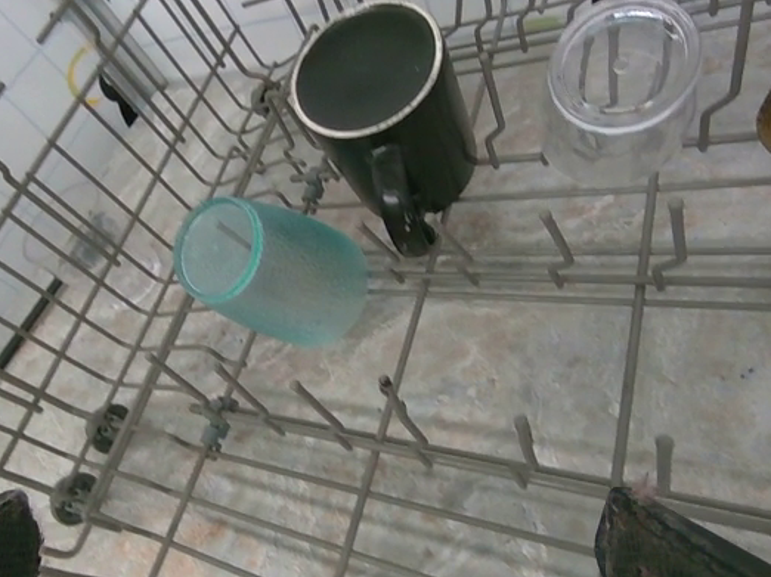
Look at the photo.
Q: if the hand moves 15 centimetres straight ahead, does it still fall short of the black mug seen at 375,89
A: yes
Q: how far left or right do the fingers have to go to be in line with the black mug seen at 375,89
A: Looks like 3.0 centimetres to the right.
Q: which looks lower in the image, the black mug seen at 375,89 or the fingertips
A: The fingertips are lower in the image.
